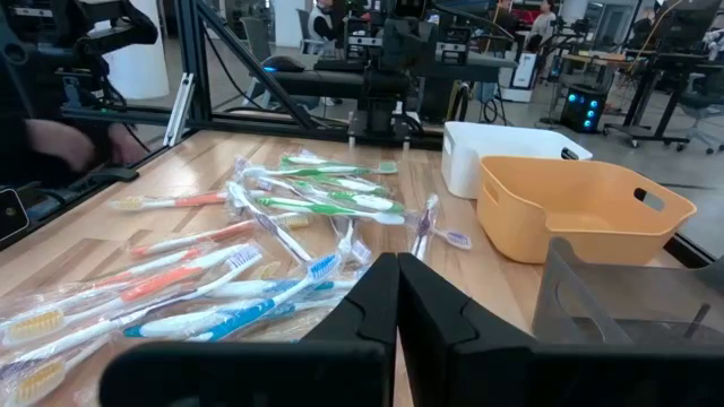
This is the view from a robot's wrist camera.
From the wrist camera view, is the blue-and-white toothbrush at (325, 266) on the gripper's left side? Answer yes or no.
yes
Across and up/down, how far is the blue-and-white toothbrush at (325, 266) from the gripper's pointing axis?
left by 41 millimeters, down by 95 millimeters
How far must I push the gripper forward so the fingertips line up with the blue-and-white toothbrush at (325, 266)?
approx. 165 millimeters
